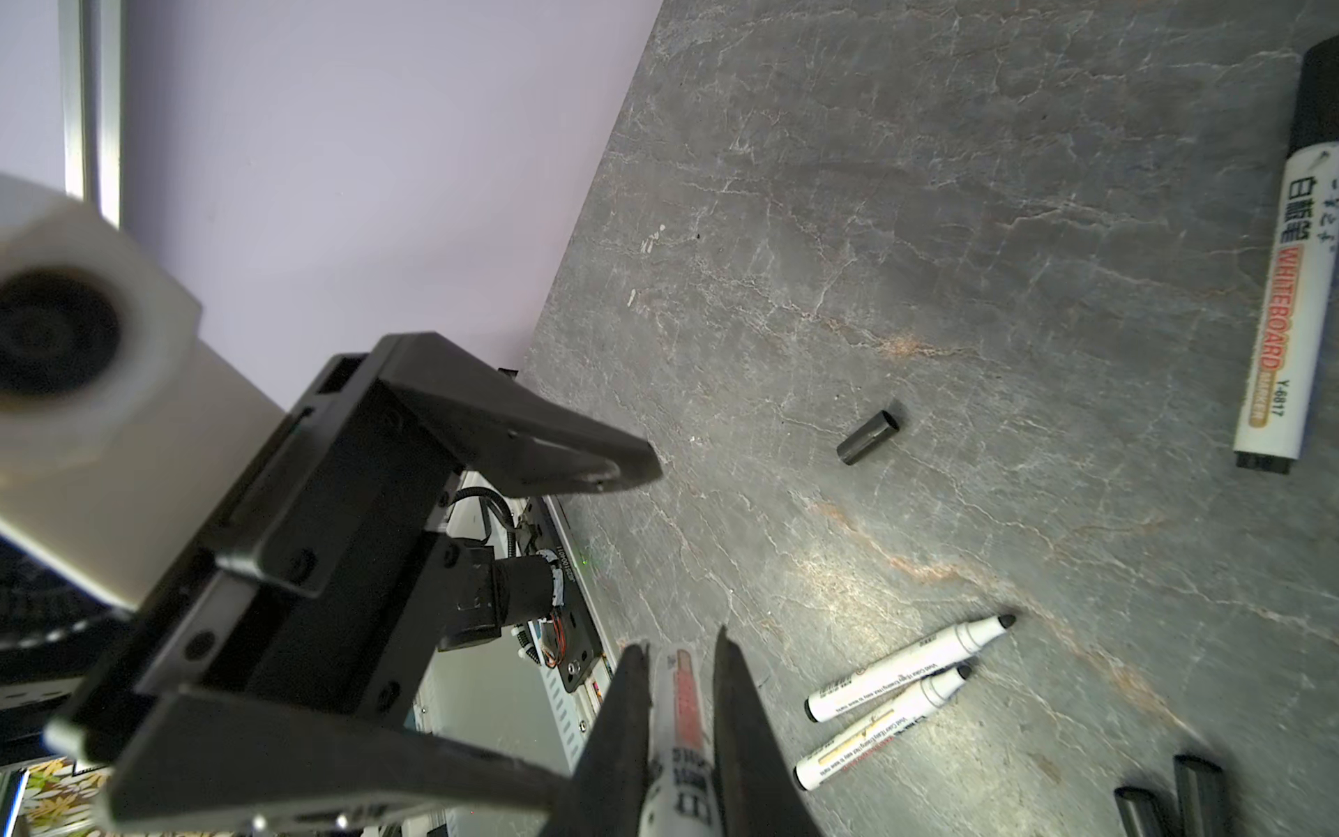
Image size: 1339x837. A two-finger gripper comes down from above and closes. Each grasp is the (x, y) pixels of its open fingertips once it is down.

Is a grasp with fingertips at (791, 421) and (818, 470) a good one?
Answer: No

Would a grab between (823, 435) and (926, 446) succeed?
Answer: No

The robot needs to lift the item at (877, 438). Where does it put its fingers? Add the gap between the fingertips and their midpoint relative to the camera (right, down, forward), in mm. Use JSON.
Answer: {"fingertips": [[854, 414], [889, 467]], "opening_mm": 35, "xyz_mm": [111, 20, 270]}

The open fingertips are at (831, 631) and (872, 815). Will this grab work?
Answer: Yes

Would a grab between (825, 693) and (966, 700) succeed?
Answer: No

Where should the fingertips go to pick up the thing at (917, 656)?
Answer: [[856, 643], [924, 751]]

